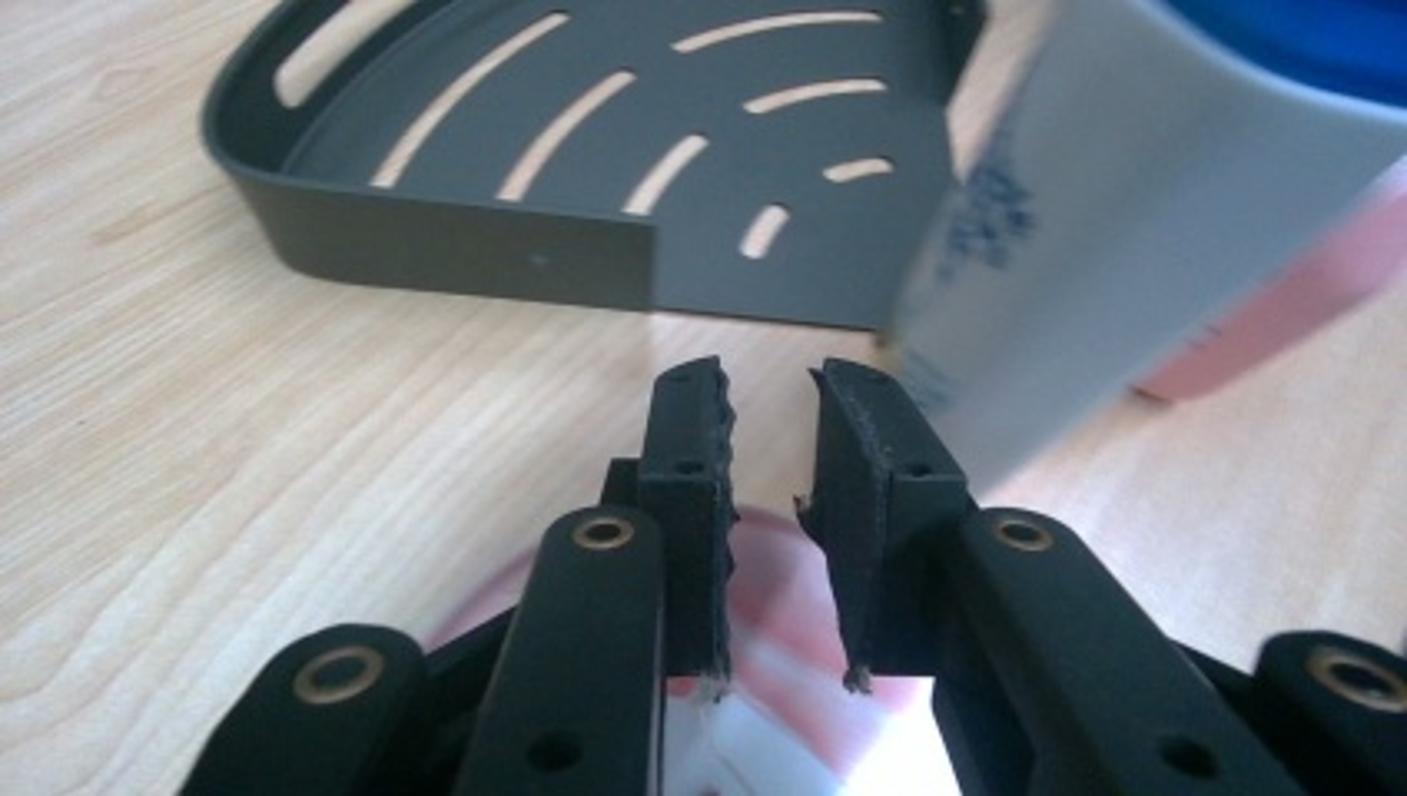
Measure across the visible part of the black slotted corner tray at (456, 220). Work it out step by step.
True span ≈ 22.4 cm
Edges: (220, 164), (947, 164)
Span in the image = 947 - 220 = 727 px
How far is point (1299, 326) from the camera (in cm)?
17.4
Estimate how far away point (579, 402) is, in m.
0.20
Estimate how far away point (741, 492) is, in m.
0.20
